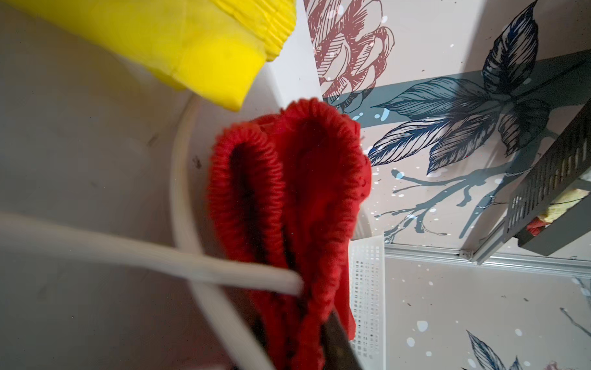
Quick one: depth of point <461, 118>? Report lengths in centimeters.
~41.2 cm.
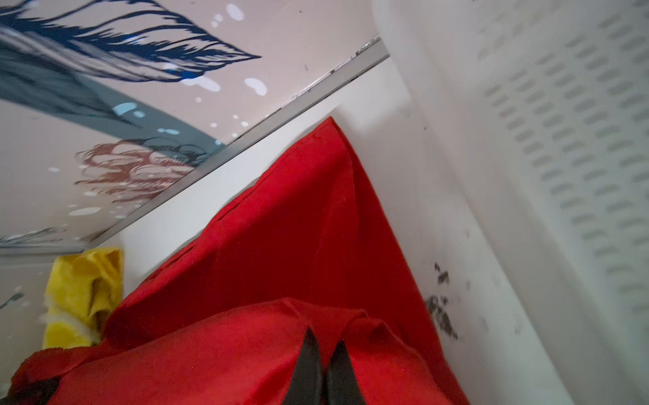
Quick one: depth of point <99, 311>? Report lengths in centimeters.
~41.1 cm.
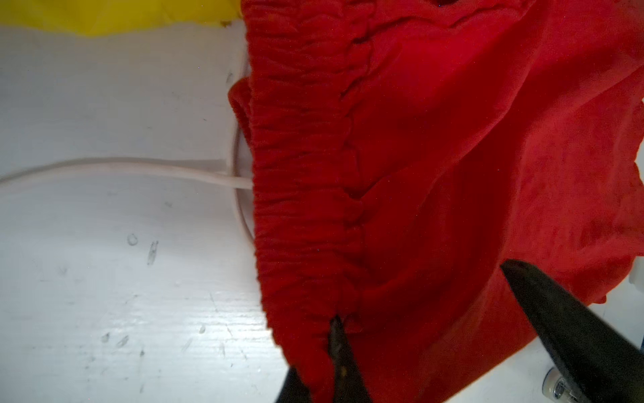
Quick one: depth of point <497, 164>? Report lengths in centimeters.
~15.4 cm.
